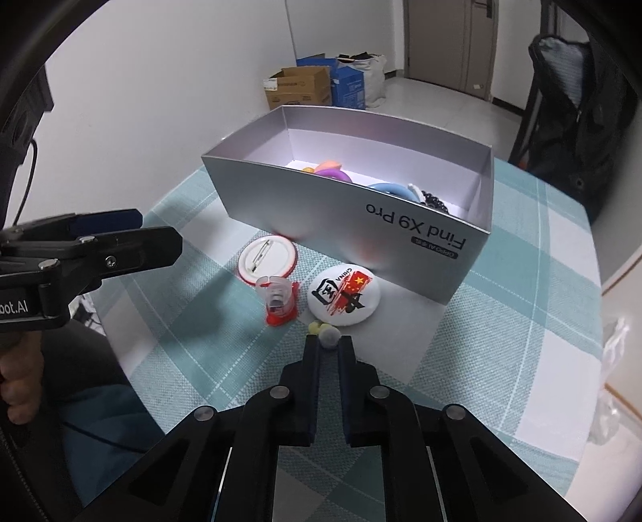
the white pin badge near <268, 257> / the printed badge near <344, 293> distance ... 6 centimeters.
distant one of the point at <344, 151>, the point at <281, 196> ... The point at <344, 151>.
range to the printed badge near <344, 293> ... 14 centimeters.
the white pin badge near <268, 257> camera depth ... 16 centimeters.
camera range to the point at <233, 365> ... 13 centimeters.
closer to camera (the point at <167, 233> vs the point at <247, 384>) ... The point at <167, 233>.
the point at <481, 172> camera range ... 14 centimeters.
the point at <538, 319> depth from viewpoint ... 12 centimeters.
